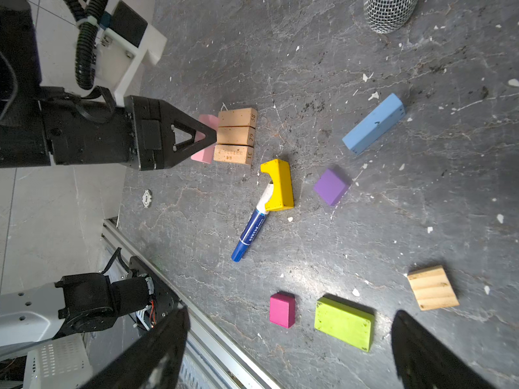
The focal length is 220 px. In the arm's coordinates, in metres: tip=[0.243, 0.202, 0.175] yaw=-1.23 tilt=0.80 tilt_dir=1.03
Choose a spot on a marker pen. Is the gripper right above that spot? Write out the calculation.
Marker pen: pixel (252, 229)
Where the gripper would land: (371, 261)
Error right in the picture ≈ -0.152 m
Error up in the picture ≈ 0.031 m
Picture right, in the arm's axes = (cos(yaw), sin(yaw)) = (cos(-1.23), sin(-1.23)) = (0.334, -0.942)
Picture up, in the arm's axes = (-sin(yaw), cos(yaw)) = (0.942, 0.334)
Move = error right × picture right + error up × picture up = -0.152 × (0.334, -0.942) + 0.031 × (0.942, 0.334) = (-0.022, 0.154) m
Goal = tip + move = (0.243, 0.202) + (-0.022, 0.154) = (0.221, 0.356) m
Length of the move = √((-0.022)² + 0.154²) = 0.156 m
Lined up (within 0.02 m)? 0.156 ≥ 0.02, so no
